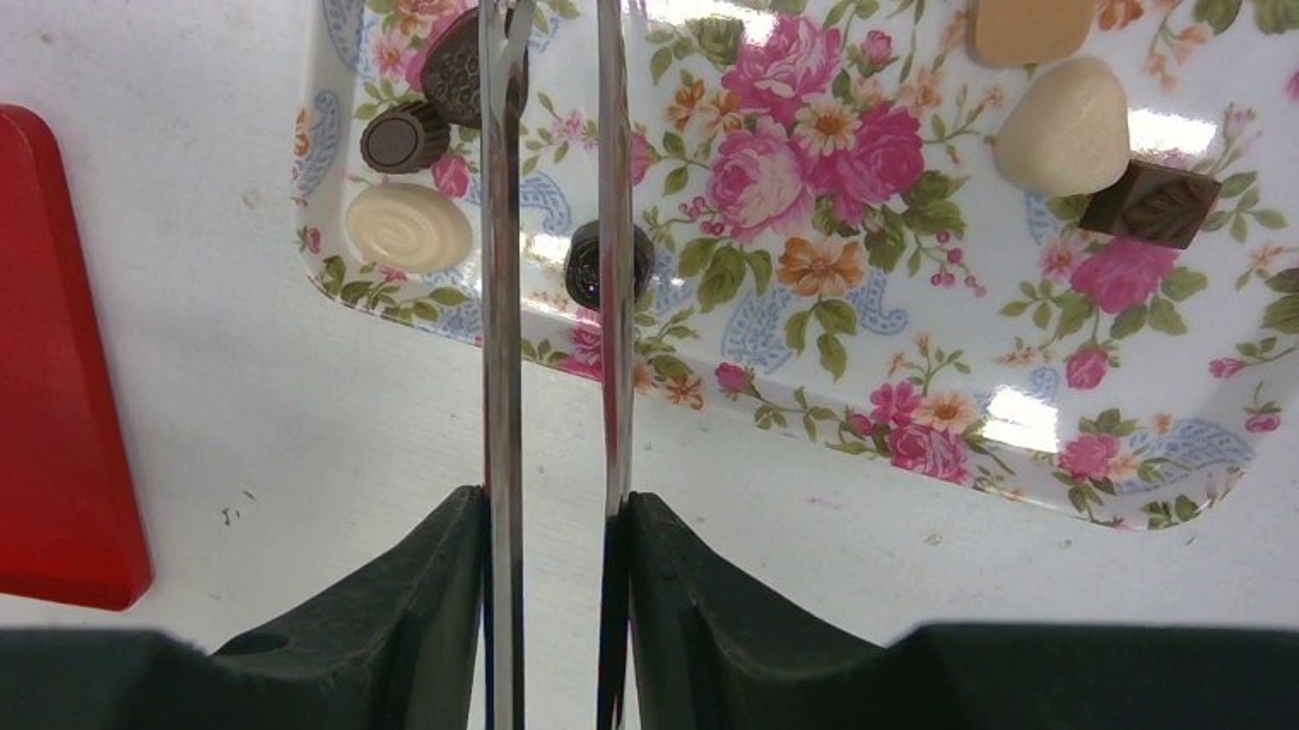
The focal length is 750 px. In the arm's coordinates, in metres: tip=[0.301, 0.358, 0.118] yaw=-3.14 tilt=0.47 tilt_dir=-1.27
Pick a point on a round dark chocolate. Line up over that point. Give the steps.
Round dark chocolate: pixel (581, 267)
Going straight down, the gripper lands at: (601, 343)
Gap right in the picture ≈ -0.006 m
Gap up in the picture ≈ 0.026 m
Picture right, in the arm's axes = (cos(yaw), sin(yaw)) = (cos(-3.14), sin(-3.14)) = (-1.000, -0.002)
Picture up, in the arm's axes = (-sin(yaw), cos(yaw)) = (0.002, -1.000)
Move = gap right * picture right + gap up * picture up = -0.006 * (-1.000, -0.002) + 0.026 * (0.002, -1.000) = (0.006, -0.026) m
Target = tip + move = (0.301, 0.358) + (0.006, -0.026) = (0.307, 0.332) m
Length of the move = sqrt(0.006^2 + (-0.026)^2) = 0.027 m
Lined up before the move (within 0.02 m)? 0.027 >= 0.02, so no
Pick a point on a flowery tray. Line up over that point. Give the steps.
Flowery tray: pixel (874, 361)
Going straight down, the gripper lands at: (601, 343)
Gap right in the picture ≈ 0.085 m
Gap up in the picture ≈ -0.003 m
Picture right, in the arm's axes = (cos(yaw), sin(yaw)) = (cos(-3.14), sin(-3.14)) = (-1.000, -0.002)
Picture up, in the arm's axes = (-sin(yaw), cos(yaw)) = (0.002, -1.000)
Move = gap right * picture right + gap up * picture up = 0.085 * (-1.000, -0.002) + (-0.003) * (0.002, -1.000) = (-0.085, 0.003) m
Target = tip + move = (0.301, 0.358) + (-0.085, 0.003) = (0.216, 0.361) m
Length of the move = sqrt((-0.085)^2 + 0.003^2) = 0.085 m
Lined up before the move (within 0.02 m)? 0.085 >= 0.02, so no
